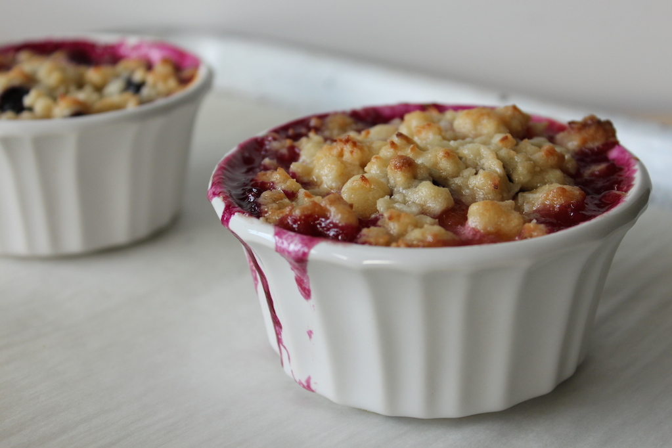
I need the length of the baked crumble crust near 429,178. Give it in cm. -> 8.0 centimetres
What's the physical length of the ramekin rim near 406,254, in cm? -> 8.7 centimetres
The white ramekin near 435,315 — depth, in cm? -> 24.4 centimetres
